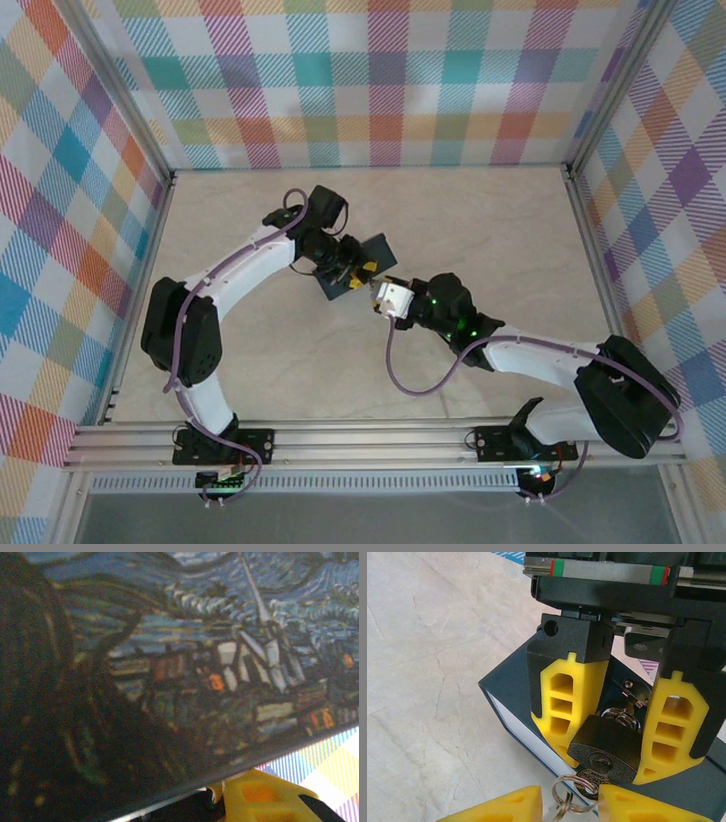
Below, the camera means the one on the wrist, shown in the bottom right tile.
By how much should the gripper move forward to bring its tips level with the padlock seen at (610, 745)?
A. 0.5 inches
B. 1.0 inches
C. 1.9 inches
B
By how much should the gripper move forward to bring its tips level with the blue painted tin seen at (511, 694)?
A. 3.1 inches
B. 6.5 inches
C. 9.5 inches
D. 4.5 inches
A
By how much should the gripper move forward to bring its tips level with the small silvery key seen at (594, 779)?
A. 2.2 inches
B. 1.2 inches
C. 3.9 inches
B
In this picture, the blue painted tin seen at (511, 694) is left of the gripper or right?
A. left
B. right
A
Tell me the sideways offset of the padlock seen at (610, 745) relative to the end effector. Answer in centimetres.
1.9 centimetres right.
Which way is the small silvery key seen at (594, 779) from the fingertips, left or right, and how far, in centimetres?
1.3 centimetres right.
